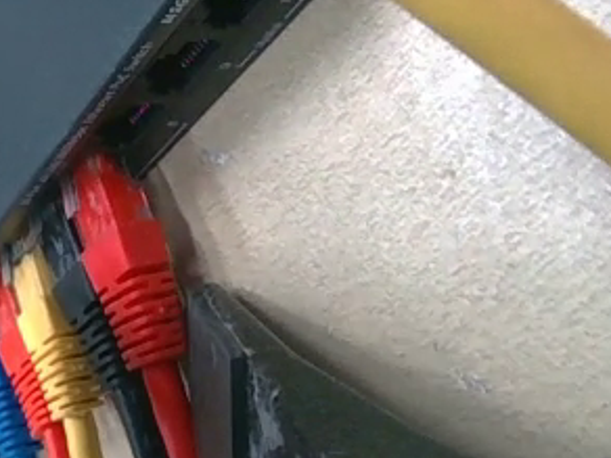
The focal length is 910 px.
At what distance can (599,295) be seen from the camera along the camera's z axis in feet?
0.346

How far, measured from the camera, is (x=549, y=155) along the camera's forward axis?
107 millimetres

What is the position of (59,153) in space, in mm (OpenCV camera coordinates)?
(-38, -12, 137)

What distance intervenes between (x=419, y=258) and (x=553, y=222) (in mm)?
19

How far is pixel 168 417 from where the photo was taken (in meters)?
0.141

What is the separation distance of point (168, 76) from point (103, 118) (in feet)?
0.038

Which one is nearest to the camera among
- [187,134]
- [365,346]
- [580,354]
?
[580,354]

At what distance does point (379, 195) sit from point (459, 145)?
0.014m

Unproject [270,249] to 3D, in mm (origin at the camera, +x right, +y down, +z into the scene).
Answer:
(-6, 3, 141)

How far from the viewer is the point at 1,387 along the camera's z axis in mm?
175

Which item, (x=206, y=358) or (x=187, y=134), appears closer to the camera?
(x=206, y=358)

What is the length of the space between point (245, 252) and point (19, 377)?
2.23 inches

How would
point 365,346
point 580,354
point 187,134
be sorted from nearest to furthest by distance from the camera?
point 580,354 → point 365,346 → point 187,134

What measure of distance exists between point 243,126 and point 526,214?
0.159 feet

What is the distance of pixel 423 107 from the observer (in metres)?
0.118

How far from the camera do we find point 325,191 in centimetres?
13.1

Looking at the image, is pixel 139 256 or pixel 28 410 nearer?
pixel 139 256

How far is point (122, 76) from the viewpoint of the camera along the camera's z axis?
123 mm

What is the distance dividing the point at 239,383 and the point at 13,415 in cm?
8.9

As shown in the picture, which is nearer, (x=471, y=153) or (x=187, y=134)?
(x=471, y=153)

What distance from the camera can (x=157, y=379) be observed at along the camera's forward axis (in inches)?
5.61

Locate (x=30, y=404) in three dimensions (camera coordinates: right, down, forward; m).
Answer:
(-0.052, 0.034, 0.167)

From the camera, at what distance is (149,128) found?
0.466 ft
